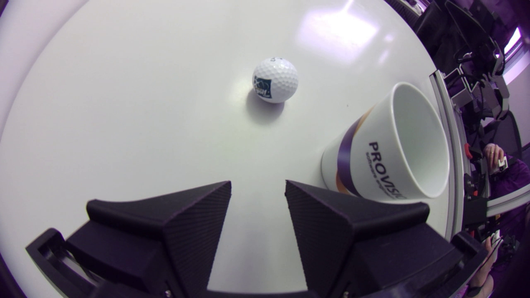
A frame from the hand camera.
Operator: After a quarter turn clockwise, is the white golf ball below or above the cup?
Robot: above
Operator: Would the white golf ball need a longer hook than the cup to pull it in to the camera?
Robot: yes
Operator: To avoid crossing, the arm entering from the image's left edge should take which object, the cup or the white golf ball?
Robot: the white golf ball
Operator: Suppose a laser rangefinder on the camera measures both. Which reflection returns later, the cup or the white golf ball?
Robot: the white golf ball
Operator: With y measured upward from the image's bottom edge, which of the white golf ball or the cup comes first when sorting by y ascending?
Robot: the cup
